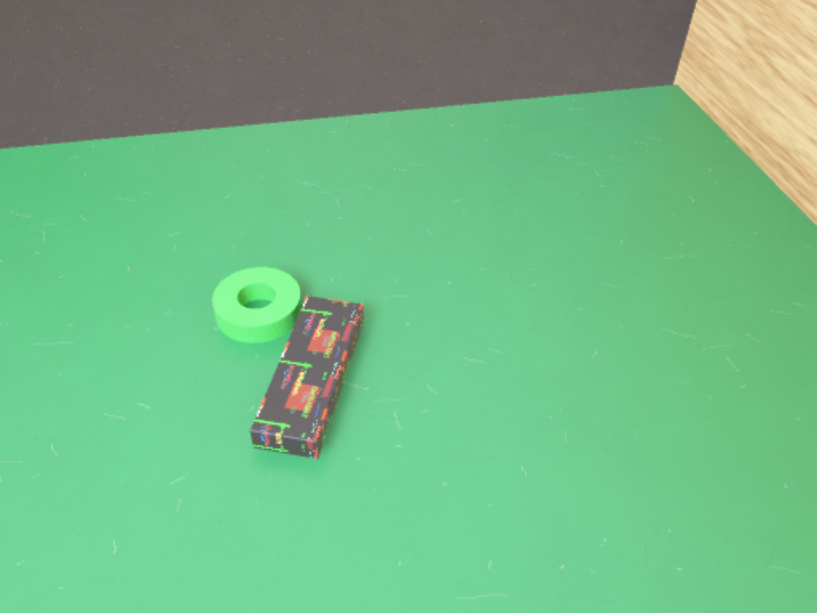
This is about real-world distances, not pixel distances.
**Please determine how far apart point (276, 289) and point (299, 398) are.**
122 mm

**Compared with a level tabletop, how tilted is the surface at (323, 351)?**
0°

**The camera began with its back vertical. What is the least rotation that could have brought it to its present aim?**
44°

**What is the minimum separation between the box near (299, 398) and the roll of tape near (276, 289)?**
5 mm

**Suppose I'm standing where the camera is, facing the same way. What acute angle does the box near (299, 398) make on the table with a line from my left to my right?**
79°

